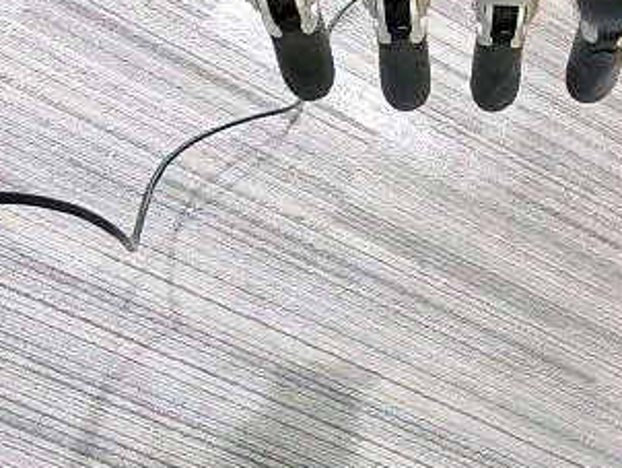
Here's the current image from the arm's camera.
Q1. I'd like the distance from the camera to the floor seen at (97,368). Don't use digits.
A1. Sixty centimetres

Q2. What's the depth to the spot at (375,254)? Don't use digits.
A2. Sixty-eight centimetres

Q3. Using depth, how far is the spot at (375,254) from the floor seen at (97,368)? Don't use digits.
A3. Twenty-seven centimetres

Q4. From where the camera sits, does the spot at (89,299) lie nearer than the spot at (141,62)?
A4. Yes

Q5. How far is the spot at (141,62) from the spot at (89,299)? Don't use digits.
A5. Twenty-six centimetres

